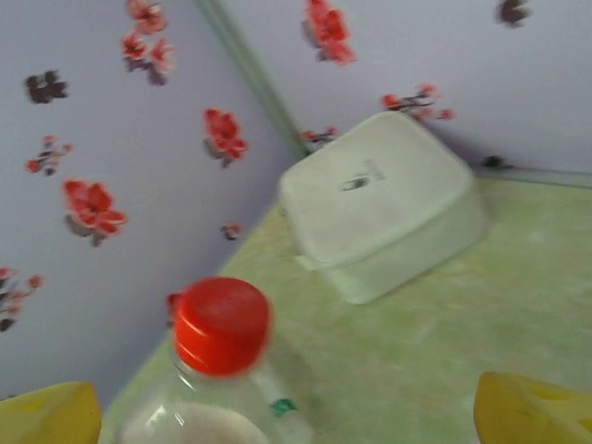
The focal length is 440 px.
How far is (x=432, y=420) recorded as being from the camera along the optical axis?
45.0 cm

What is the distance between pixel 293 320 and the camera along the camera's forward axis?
0.631m

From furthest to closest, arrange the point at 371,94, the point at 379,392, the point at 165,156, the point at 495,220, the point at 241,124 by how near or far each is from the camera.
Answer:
1. the point at 241,124
2. the point at 165,156
3. the point at 371,94
4. the point at 495,220
5. the point at 379,392

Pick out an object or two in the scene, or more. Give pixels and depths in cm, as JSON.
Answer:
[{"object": "flat white lidded box", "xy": [382, 203], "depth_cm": 56.7}]

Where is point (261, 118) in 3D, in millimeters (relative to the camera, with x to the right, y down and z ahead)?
(-69, -206, 876)

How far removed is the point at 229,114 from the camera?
828 mm

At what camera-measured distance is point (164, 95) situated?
73.9 centimetres

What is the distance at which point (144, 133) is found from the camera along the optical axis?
2.392 ft

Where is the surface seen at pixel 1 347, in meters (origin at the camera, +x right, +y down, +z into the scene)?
(-0.446, 0.190, 0.640)

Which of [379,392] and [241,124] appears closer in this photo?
[379,392]

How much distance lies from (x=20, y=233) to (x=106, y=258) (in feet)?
0.446

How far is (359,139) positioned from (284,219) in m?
0.208

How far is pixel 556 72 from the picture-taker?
504 millimetres

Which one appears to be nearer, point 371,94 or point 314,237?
point 314,237

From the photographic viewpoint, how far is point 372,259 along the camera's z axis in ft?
1.759

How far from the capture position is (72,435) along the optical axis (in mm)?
78

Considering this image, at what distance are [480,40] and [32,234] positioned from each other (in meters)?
0.669

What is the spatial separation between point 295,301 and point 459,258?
0.236 meters
